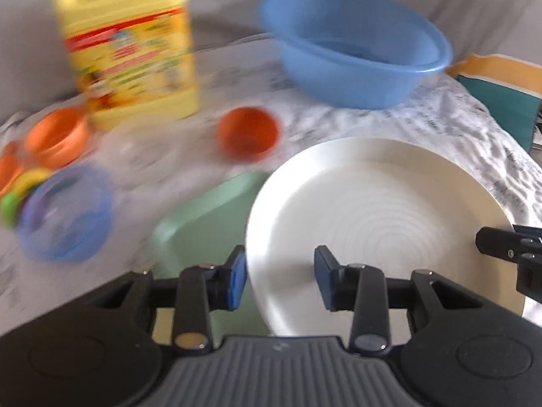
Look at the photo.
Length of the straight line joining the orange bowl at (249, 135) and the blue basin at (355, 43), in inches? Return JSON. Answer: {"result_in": 12.0}
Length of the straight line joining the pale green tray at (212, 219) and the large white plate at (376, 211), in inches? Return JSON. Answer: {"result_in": 6.2}
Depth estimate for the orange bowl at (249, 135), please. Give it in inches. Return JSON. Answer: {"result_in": 13.3}
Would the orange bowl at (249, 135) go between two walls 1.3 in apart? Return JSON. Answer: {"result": false}
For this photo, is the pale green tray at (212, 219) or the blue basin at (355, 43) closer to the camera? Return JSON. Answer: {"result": "pale green tray"}
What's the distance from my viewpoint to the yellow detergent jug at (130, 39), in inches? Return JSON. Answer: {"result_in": 11.1}
